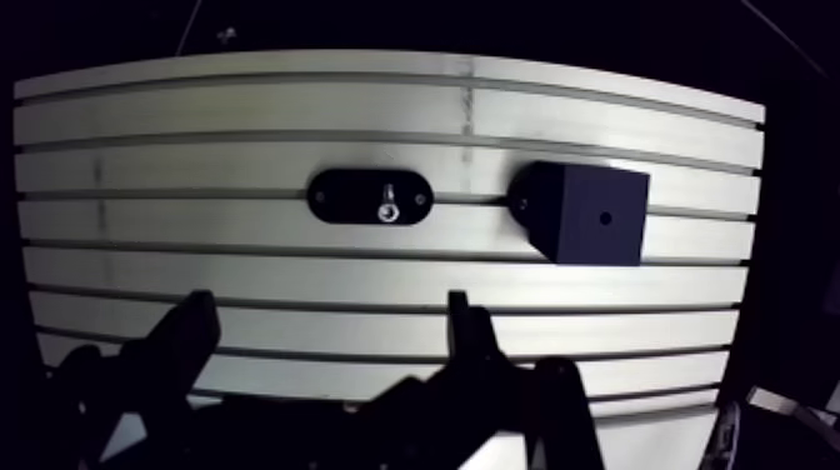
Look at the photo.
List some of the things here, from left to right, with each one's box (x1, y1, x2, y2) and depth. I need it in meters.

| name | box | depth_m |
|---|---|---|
| black oval plate | [306, 169, 434, 225] | 0.388 |
| silver metal bolt | [378, 184, 400, 224] | 0.389 |
| black block with hole | [508, 161, 649, 266] | 0.341 |

